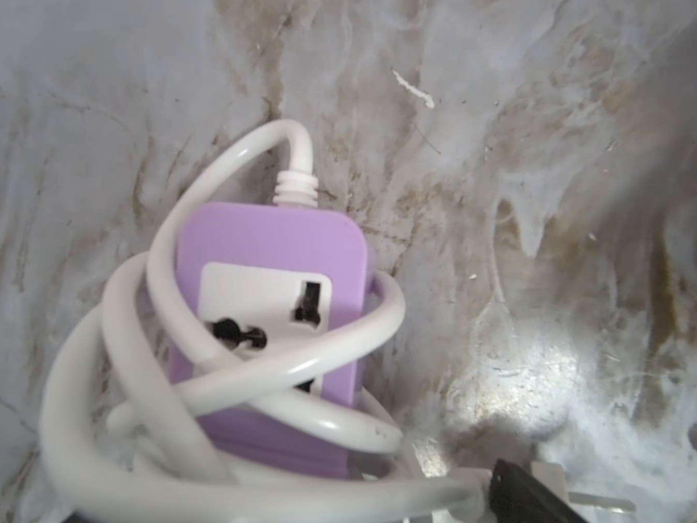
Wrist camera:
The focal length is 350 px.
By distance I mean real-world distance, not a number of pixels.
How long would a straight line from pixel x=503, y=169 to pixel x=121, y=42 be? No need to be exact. 147 mm or so.
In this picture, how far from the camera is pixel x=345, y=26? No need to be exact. Approximately 128 mm.
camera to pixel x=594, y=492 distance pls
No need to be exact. 127 mm from the camera.
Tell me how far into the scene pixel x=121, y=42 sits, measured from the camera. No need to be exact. Looks like 131 mm.
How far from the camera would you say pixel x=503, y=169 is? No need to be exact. Roughly 127 mm.
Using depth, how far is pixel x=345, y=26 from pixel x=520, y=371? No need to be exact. Approximately 130 mm.
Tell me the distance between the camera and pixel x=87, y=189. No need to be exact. About 132 mm.
